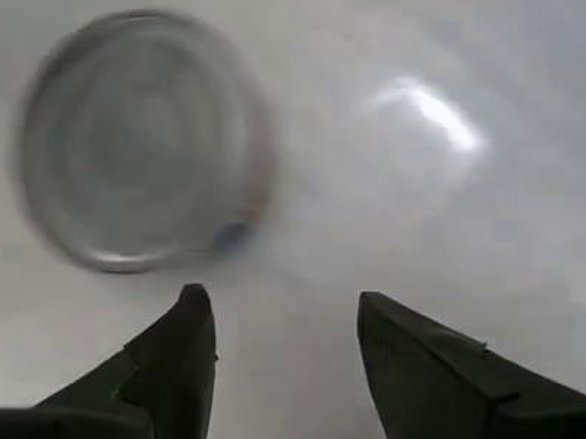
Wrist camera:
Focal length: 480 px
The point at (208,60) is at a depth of 183 millimeters.
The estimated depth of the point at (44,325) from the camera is 190 millimeters.
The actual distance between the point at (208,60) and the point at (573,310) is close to 150 millimeters.
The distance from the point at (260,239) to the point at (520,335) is 90 millimeters.
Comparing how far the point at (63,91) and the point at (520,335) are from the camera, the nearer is the point at (520,335).
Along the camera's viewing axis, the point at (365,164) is 169 millimeters out.
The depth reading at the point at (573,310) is 154 millimeters.
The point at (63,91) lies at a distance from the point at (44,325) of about 99 millimeters.
